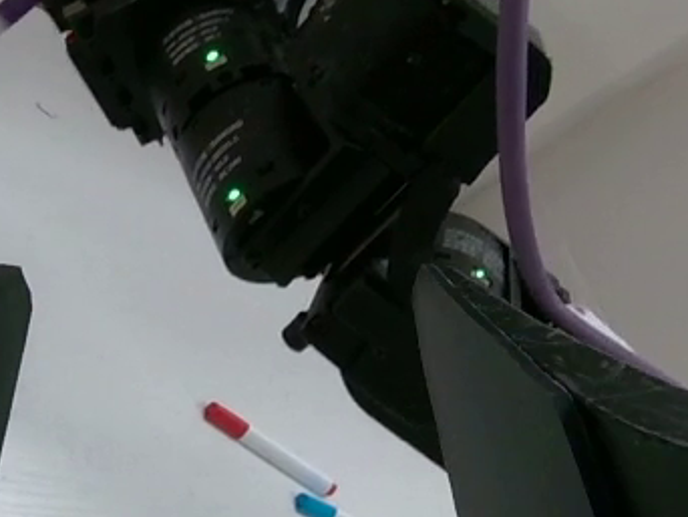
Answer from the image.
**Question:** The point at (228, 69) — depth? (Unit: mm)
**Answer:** Roughly 269 millimetres from the viewpoint.

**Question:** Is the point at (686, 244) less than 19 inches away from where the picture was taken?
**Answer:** no

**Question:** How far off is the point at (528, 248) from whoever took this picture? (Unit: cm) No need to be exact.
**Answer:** Roughly 25 centimetres.

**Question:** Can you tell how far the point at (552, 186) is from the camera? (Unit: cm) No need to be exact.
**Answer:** Depth: 102 centimetres.

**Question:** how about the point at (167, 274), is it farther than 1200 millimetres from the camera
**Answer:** no

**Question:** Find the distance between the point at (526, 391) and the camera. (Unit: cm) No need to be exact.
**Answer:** Looks like 10 centimetres.

